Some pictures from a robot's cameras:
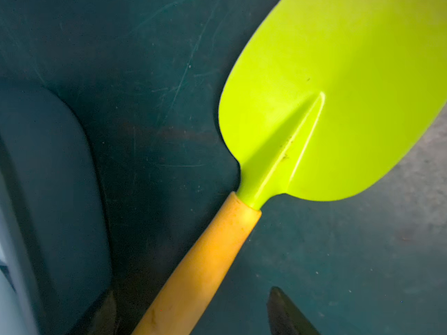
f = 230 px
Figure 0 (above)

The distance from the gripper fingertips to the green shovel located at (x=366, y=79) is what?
105 millimeters

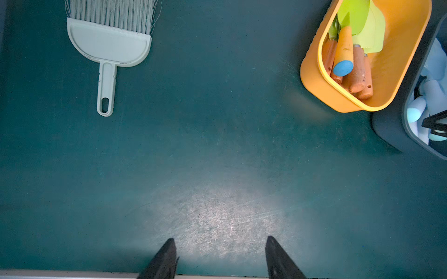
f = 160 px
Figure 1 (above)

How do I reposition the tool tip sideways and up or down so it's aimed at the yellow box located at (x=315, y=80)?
Right 164 millimeters and up 63 millimeters

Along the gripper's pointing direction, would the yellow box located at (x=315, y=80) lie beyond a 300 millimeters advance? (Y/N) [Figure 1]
N

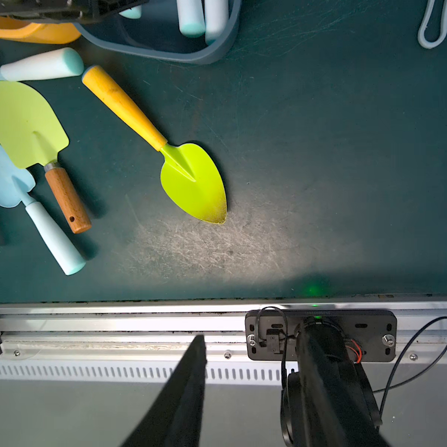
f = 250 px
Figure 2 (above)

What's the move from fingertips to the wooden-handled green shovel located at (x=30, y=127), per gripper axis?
Left 280 millimeters, up 34 millimeters and forward 260 millimeters

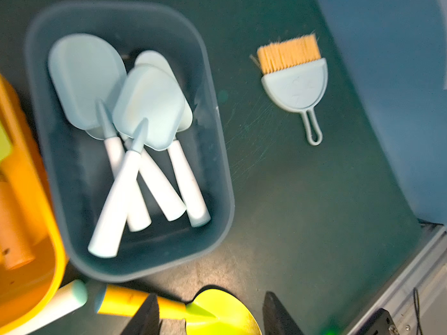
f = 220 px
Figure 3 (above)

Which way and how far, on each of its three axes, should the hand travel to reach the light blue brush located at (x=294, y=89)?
Right 127 millimeters, up 42 millimeters and forward 280 millimeters

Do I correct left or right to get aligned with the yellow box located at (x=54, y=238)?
Left

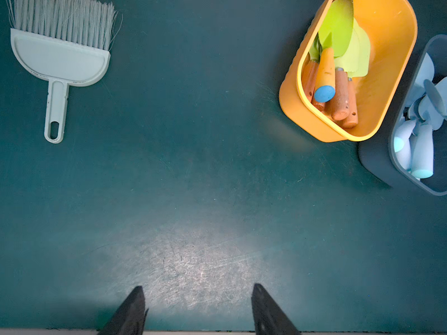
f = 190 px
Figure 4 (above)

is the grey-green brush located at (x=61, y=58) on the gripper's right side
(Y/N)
N

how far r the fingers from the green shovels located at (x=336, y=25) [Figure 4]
428 millimeters

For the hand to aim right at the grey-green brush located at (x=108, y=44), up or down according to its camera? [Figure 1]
Up

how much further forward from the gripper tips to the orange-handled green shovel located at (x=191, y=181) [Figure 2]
233 millimeters

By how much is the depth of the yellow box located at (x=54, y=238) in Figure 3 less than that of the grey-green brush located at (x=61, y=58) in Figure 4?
80 millimeters

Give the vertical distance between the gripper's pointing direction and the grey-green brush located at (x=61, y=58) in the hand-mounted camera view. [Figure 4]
Up 108 millimeters

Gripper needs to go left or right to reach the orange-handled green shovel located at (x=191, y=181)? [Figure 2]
Left

